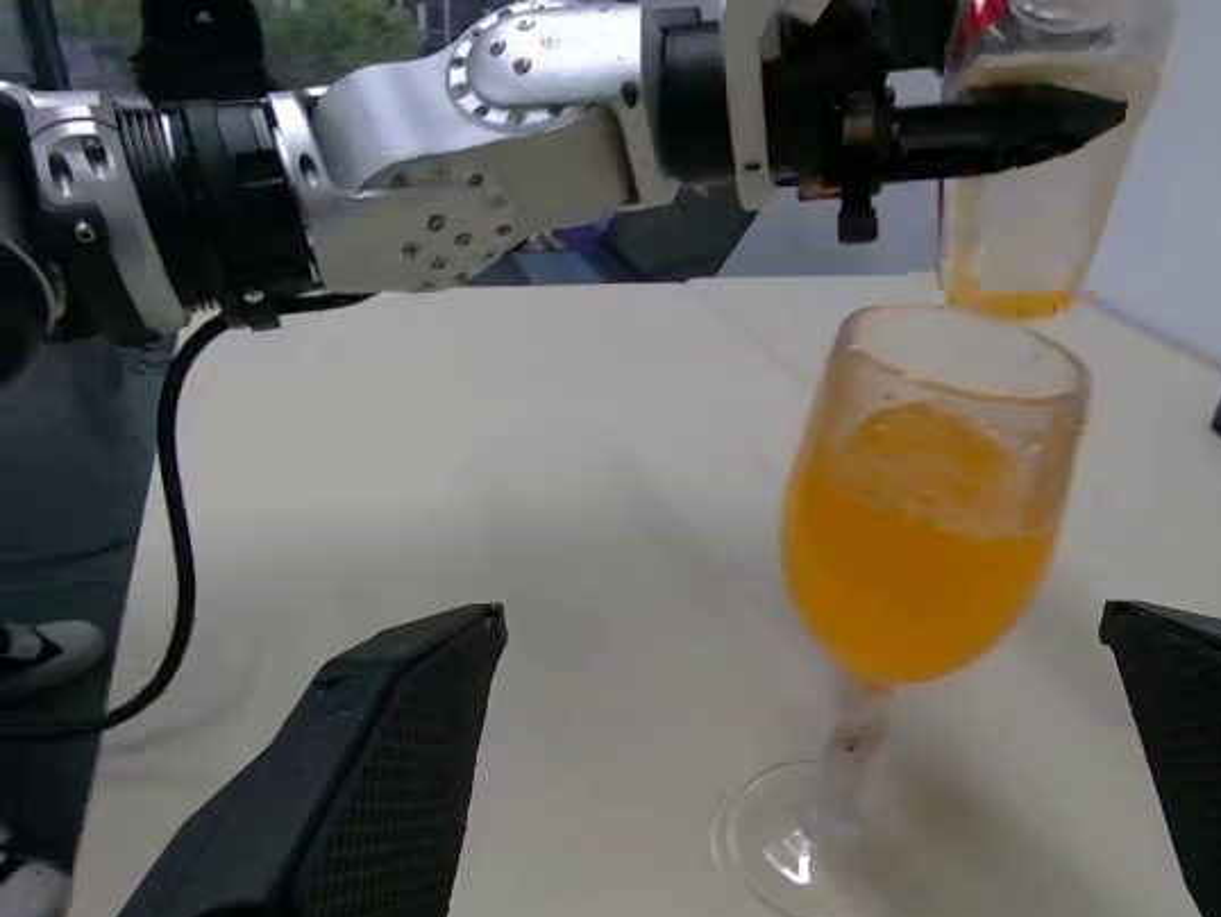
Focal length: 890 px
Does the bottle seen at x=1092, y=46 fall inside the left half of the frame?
No
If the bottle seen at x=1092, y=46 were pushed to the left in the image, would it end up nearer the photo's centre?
Yes
